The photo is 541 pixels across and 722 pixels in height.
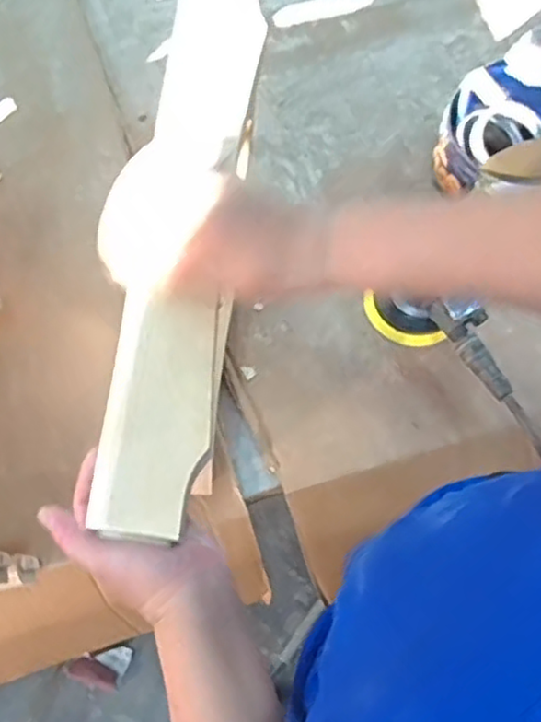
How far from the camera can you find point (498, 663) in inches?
8.49

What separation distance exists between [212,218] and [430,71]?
64.9cm

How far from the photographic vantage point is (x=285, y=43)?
101.2 centimetres

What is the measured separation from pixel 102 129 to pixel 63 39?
7.00 inches

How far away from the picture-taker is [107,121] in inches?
37.15

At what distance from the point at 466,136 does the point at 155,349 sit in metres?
0.55

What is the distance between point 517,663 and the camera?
0.691 feet

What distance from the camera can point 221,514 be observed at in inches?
28.86

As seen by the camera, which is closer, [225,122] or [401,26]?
[225,122]

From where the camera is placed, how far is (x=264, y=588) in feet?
2.83

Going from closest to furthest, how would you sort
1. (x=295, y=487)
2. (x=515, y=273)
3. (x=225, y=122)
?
1. (x=515, y=273)
2. (x=225, y=122)
3. (x=295, y=487)

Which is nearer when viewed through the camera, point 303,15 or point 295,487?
point 295,487

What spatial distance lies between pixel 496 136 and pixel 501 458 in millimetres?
386

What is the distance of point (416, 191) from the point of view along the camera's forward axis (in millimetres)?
898

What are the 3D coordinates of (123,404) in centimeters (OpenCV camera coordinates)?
(-9.5, 2.9, 43.1)

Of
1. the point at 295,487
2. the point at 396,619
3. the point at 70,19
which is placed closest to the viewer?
the point at 396,619

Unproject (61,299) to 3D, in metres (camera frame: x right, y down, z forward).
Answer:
(-0.256, -0.073, 0.822)

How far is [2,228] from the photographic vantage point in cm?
87.7

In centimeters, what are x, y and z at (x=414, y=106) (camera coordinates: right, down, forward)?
(18.9, -33.4, 96.7)

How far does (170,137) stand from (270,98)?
479mm

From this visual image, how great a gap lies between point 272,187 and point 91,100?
0.941ft

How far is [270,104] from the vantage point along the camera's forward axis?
96.9cm

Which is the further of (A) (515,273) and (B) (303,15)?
(B) (303,15)
